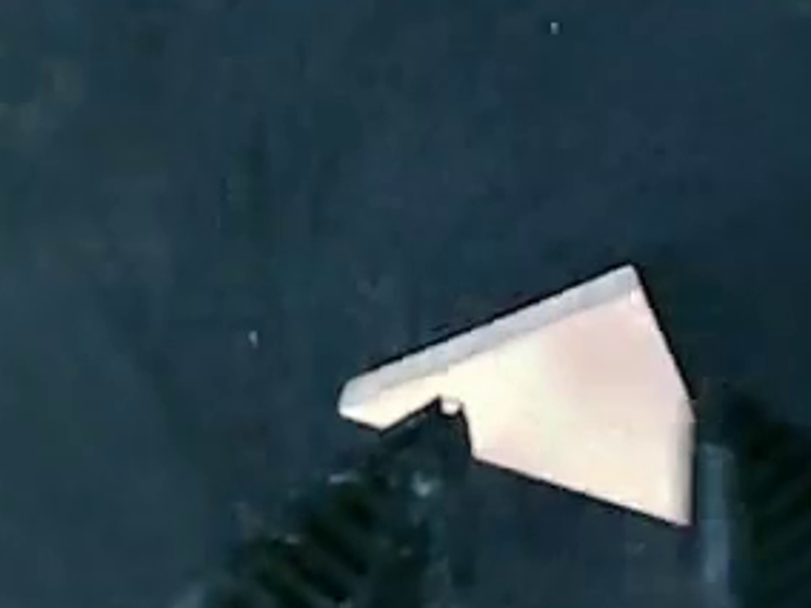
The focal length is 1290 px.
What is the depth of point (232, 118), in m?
0.134
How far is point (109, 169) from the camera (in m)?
0.135
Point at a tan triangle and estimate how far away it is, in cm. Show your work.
Location: (555, 378)
Endpoints: (512, 471), (570, 289)
Size in the image = sqrt((570 - 512)^2 + (471 - 289)^2) = 191 px
True size: about 2.2 cm
Depth = focal length * true size / size in the image = 1290 * 2.2 / 191 = 14.9 cm
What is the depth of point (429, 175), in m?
0.137
